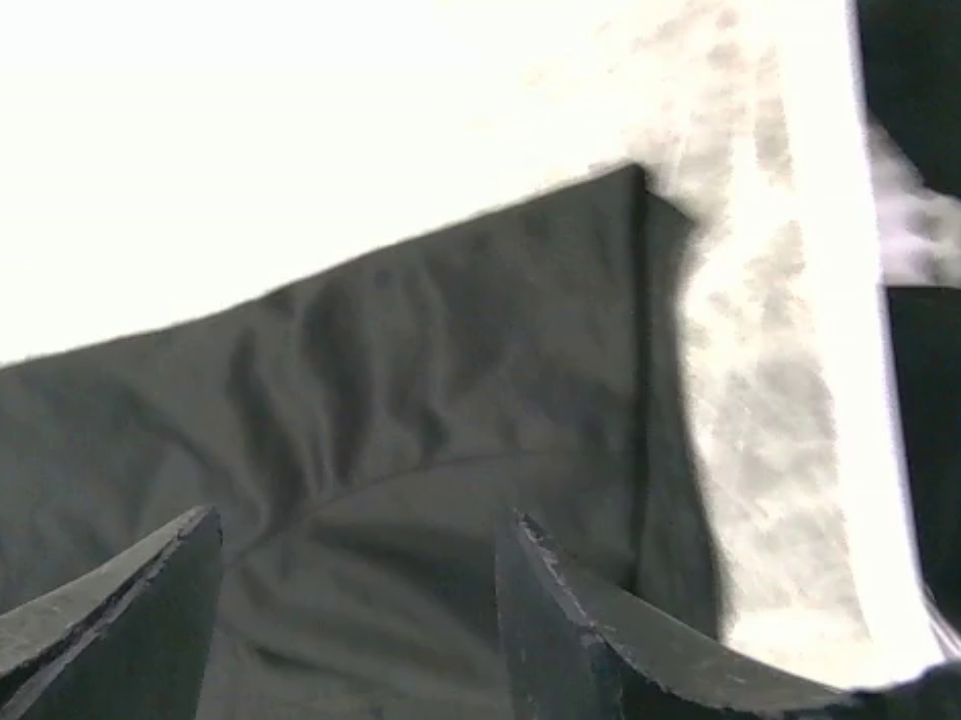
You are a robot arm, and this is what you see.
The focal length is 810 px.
The black cloth located at <478, 370> sits on which side of the fingers, left or right? Tell me briefly.
Confirmed: right.

find the forward offset of the black cloth located at <478, 370> from the fingertips along the approach axis
Answer in cm. Tell me briefly.
Roughly 11.8 centimeters ahead of the tips.

